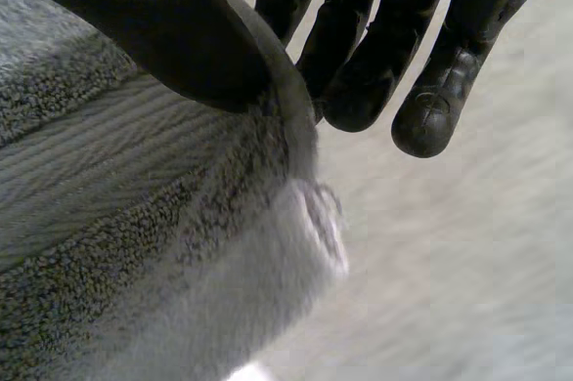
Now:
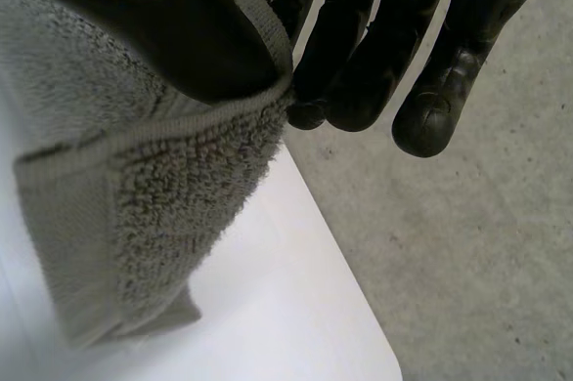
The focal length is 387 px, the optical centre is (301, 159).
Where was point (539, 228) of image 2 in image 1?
[405, 235]
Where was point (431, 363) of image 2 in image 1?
out of view
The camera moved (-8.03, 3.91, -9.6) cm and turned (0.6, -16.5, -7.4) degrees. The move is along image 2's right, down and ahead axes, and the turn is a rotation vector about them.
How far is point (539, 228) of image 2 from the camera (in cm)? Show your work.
Same point in image 1: (405, 235)
Lens distortion: small
Corrected for the turn = (405, 235) rotated by (-0.6, 16.5, 7.4) degrees = (525, 272)
Shift in y = 272 - 228 = 44 px
Pixels from centre = 272 - 159 = 113 px
Depth = (focal length * move down - pixels from centre * move ahead) / shift = (387 * 3.91 - 113 * (-9.6)) / 44 = (1513.17 - (-1084.8)) / 44 = 2597.97 / 44 = 59.0 cm
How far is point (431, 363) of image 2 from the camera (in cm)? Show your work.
Same point in image 1: out of view, so can't triangulate
Depth by eye ~ 68.5 cm
